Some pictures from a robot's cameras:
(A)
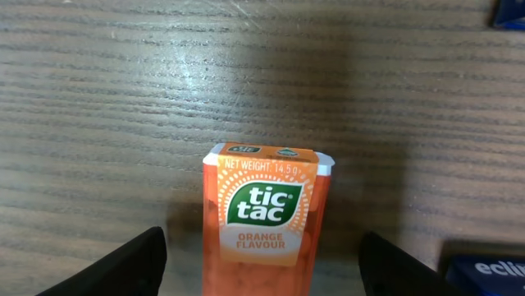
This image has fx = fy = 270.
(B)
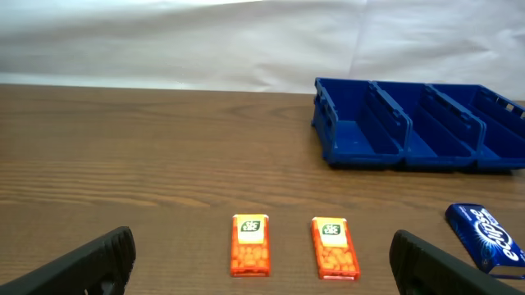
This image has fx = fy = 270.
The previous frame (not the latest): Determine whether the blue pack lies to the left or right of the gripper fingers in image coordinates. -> right
